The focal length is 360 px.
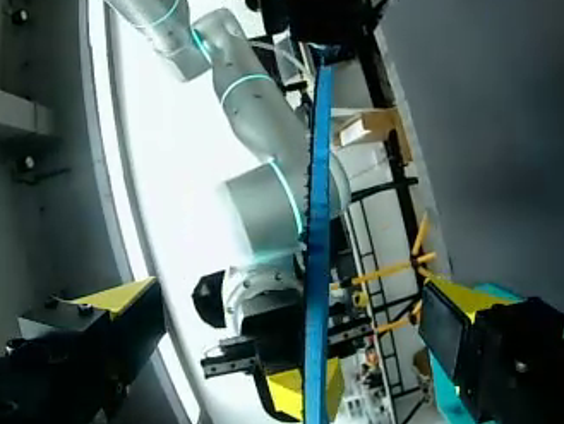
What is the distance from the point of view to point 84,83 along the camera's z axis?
277.8 centimetres

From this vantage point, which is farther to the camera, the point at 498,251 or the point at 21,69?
the point at 21,69

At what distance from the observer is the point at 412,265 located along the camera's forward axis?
224.2 centimetres

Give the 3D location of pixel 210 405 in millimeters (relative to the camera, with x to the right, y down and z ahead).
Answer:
(-775, 2137, 3493)

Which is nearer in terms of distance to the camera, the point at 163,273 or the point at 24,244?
the point at 24,244

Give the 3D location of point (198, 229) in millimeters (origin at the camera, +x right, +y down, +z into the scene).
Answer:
(-755, 168, 3219)

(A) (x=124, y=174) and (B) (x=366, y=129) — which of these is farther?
(A) (x=124, y=174)

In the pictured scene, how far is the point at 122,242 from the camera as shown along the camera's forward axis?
2900mm

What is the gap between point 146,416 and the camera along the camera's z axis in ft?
10.03

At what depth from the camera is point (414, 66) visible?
745mm

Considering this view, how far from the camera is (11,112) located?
6.944ft

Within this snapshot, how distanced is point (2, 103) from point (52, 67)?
94.5 cm

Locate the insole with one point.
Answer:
(319, 296)

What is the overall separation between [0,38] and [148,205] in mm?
2160

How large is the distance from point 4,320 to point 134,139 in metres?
2.01

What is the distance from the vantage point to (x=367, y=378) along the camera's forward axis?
9.603ft

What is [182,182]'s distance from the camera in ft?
10.43

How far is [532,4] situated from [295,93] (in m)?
2.75
